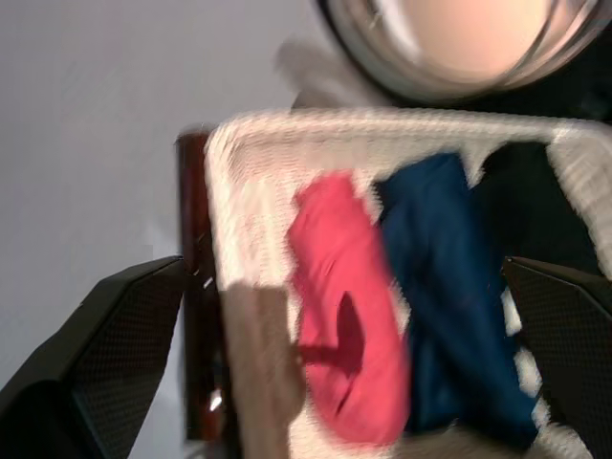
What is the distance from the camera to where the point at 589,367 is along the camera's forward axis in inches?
3.03

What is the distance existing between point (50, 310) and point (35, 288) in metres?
0.05

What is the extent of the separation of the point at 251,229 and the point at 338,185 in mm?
87

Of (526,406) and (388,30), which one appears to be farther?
(388,30)

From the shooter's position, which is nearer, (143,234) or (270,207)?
(270,207)

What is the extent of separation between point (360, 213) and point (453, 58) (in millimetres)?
208

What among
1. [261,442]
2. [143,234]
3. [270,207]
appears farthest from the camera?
[143,234]

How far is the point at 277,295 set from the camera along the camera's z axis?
31.3 centimetres

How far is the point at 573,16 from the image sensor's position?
325 millimetres

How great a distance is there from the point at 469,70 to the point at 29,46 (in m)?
0.82

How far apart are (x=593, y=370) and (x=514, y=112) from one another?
0.44m

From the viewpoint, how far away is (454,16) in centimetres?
37.5

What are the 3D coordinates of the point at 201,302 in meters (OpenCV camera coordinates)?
(-0.084, 0.055, 0.303)

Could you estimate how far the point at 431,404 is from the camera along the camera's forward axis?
1.034 ft

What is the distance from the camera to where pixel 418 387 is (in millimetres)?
318

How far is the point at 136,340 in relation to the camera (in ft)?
0.27

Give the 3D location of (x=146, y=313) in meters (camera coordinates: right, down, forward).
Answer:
(-0.038, 0.019, 0.088)

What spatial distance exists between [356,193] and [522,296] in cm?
24.6

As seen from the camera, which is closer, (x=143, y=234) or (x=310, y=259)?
(x=310, y=259)

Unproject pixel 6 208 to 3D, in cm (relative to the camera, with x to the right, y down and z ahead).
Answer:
(-51.6, -4.6, 63.2)

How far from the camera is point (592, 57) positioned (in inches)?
14.29

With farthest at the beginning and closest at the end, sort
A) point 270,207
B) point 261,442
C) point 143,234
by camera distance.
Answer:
1. point 143,234
2. point 270,207
3. point 261,442

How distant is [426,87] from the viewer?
0.43 metres
